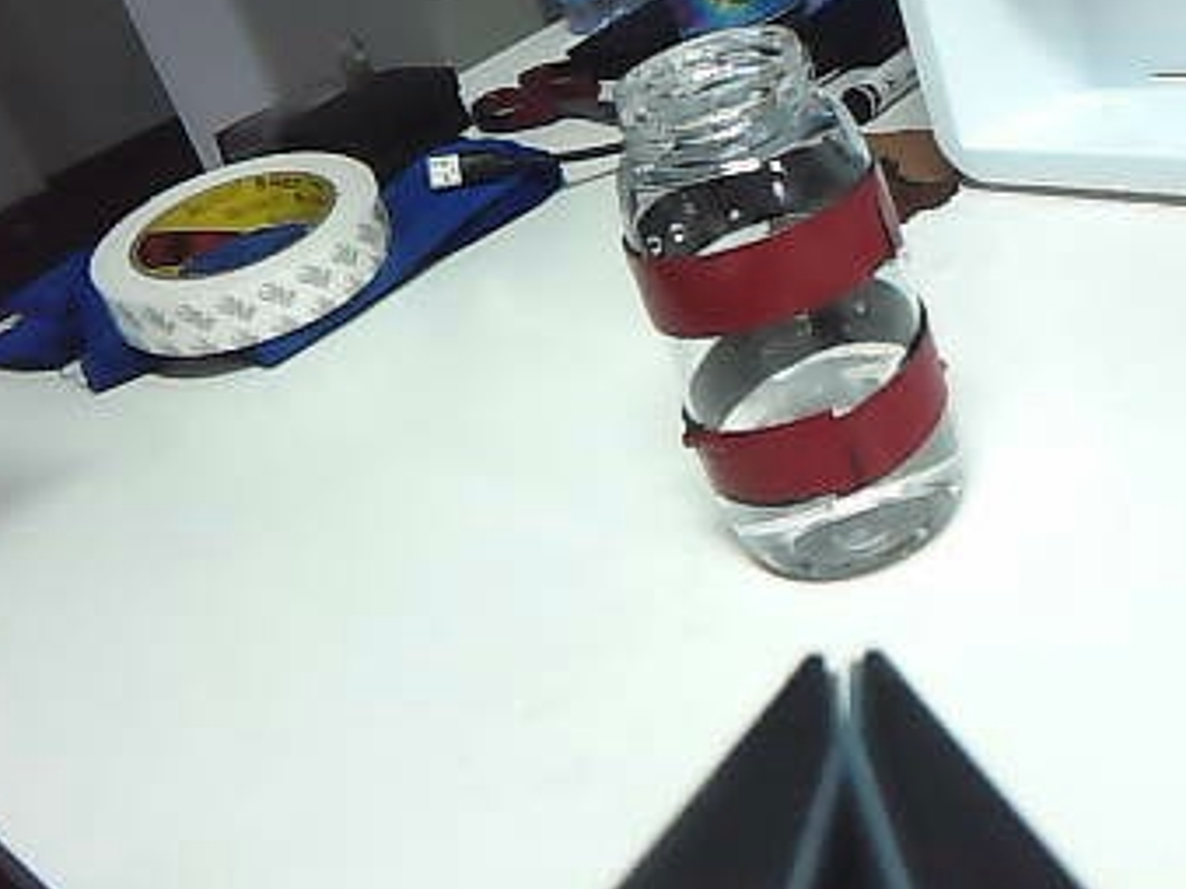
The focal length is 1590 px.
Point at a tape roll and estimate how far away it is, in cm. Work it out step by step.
Position in the image: (176, 313)
Edges: (110, 304), (378, 203)
Size in pixels = √((378 - 110)² + (304 - 203)²) = 286 px
Actual size ≈ 11.1 cm
Depth = focal length × actual size / size in pixels = 1590 × 11.1 / 286 = 61.7 cm
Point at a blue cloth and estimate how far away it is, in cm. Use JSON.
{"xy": [61, 330], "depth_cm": 70.9}
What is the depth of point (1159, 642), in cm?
34.8
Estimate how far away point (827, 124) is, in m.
0.371
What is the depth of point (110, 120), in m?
4.162
